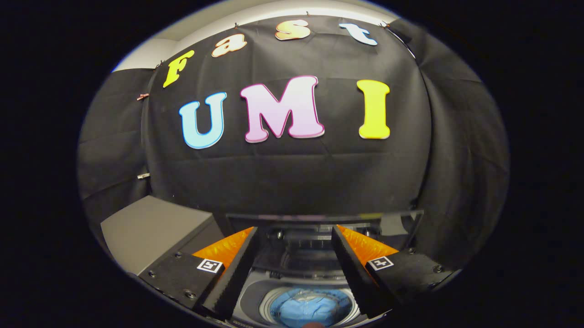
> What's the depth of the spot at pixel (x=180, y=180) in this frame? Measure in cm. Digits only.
76.9
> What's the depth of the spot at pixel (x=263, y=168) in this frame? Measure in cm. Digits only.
70.4
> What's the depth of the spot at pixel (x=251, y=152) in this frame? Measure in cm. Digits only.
68.6
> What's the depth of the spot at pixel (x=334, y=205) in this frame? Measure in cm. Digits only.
72.8
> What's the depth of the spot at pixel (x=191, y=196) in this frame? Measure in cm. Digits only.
80.1
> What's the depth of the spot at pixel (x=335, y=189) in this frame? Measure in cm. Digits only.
70.1
